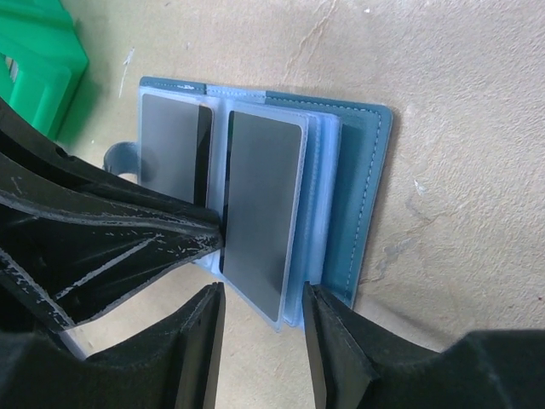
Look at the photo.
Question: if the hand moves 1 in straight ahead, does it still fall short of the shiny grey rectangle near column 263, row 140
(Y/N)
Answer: Y

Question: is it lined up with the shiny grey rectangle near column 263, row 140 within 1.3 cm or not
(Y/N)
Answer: N

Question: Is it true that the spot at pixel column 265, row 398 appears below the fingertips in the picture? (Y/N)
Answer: Y

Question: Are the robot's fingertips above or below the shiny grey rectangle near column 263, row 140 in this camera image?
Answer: below

